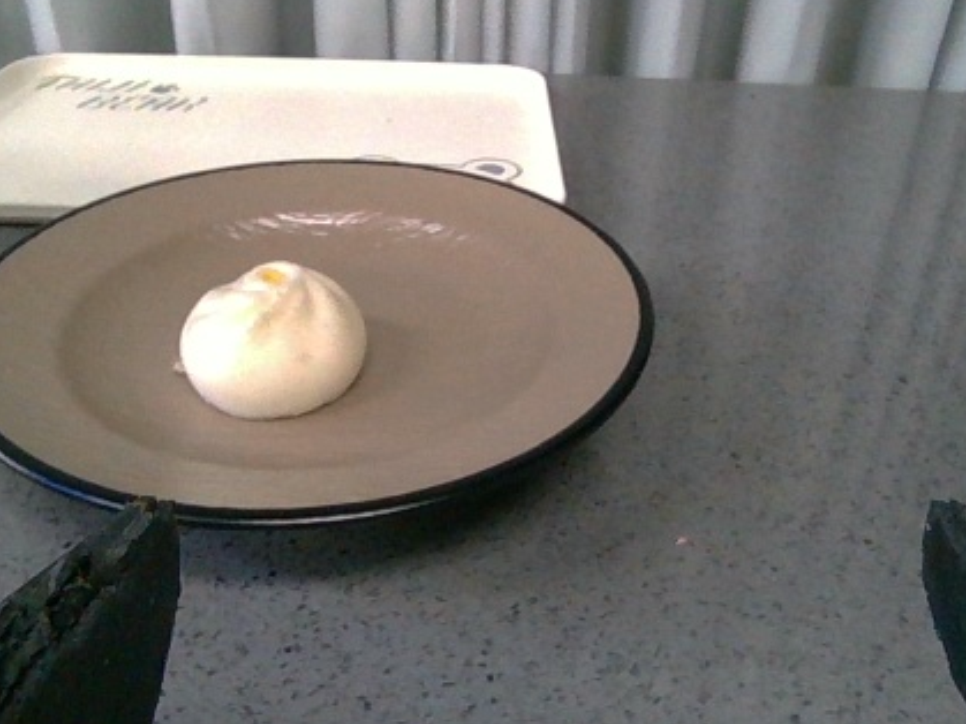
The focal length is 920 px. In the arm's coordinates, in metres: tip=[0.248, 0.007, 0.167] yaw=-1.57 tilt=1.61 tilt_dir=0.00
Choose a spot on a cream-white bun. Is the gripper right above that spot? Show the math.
Cream-white bun: at (275, 342)
Going straight down, the gripper lands: below the picture
Gap right in the picture ~ -0.064 m
Gap up in the picture ~ 0.161 m
Picture right, in the arm's axes = (cos(yaw), sin(yaw)) = (cos(-1.57), sin(-1.57)) = (0.001, -1.000)
Picture up, in the arm's axes = (-sin(yaw), cos(yaw)) = (1.000, 0.001)
Move = gap right * picture right + gap up * picture up = -0.064 * (0.001, -1.000) + 0.161 * (1.000, 0.001) = (0.161, 0.064) m
Goal = tip + move = (0.248, 0.007) + (0.161, 0.064) = (0.409, 0.071) m
Length of the move = sqrt(0.161**2 + 0.064**2) = 0.173 m
Lined up (within 0.02 m)? 0.173 >= 0.02, so no
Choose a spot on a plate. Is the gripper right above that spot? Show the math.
Plate: at (506, 307)
Going straight down, the gripper lands: below the picture
Gap right in the picture ~ 0.008 m
Gap up in the picture ~ 0.224 m
Picture right, in the arm's axes = (cos(yaw), sin(yaw)) = (cos(-1.57), sin(-1.57)) = (0.001, -1.000)
Picture up, in the arm's axes = (-sin(yaw), cos(yaw)) = (1.000, 0.001)
Move = gap right * picture right + gap up * picture up = 0.008 * (0.001, -1.000) + 0.224 * (1.000, 0.001) = (0.224, -0.008) m
Goal = tip + move = (0.248, 0.007) + (0.224, -0.008) = (0.472, -0.001) m
Length of the move = sqrt(0.224**2 + (-0.008)**2) = 0.224 m
Lined up (within 0.02 m)? 0.224 >= 0.02, so no
